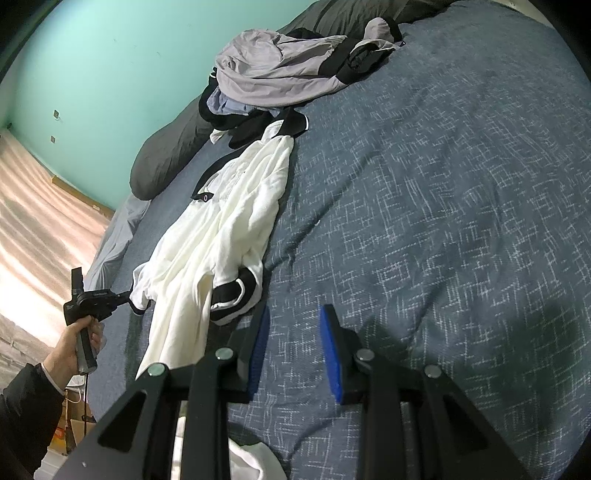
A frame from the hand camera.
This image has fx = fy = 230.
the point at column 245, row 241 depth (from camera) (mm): 222
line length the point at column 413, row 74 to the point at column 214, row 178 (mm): 434
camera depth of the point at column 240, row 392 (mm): 64
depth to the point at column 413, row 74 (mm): 235
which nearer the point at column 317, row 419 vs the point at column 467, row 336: point at column 467, row 336
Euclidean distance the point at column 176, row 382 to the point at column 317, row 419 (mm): 107
